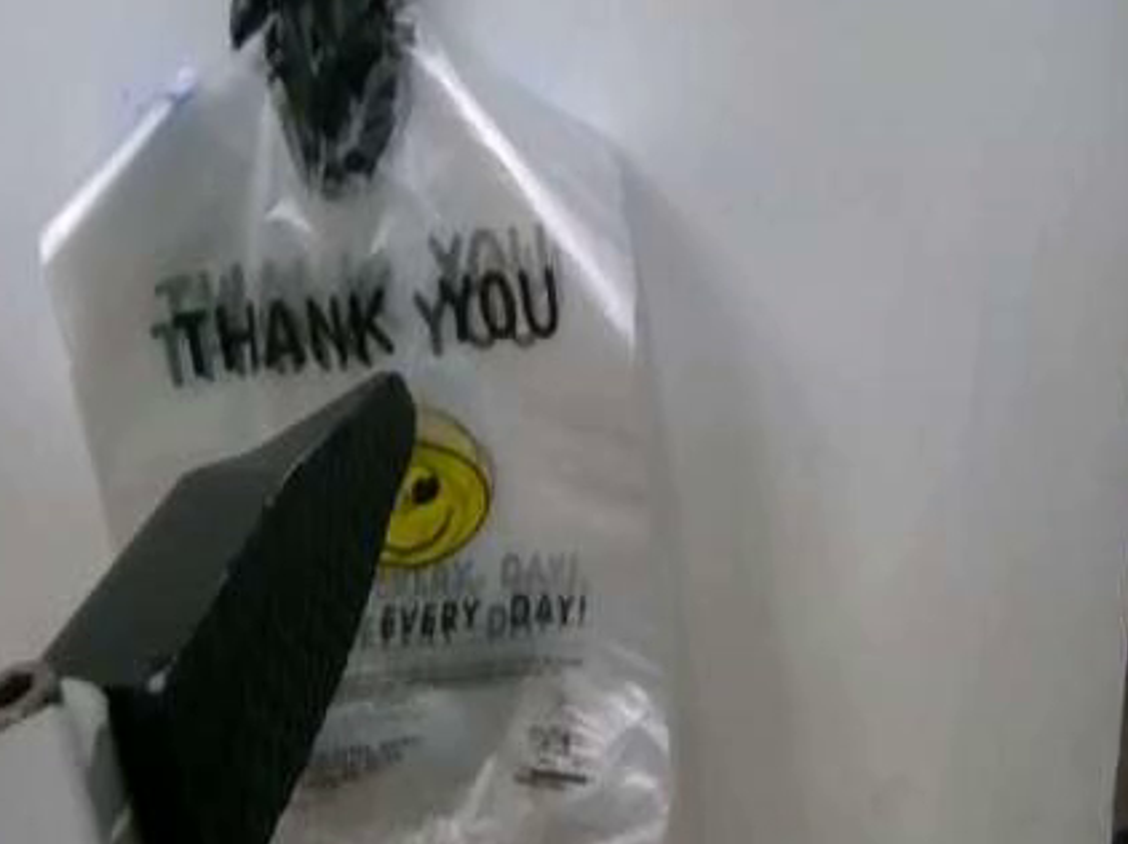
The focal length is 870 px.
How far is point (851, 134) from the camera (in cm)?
52.8
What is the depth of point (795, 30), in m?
0.51
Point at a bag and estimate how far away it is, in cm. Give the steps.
Location: (295, 233)
Edge pixels: (84, 422), (635, 345)
Size in pixels = sqrt((635 - 84)^2 + (422 - 345)^2) = 556 px
Real size: about 32.2 cm
Depth = focal length * real size / size in pixels = 870 * 32.2 / 556 = 50.4 cm
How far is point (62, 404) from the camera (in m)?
0.53
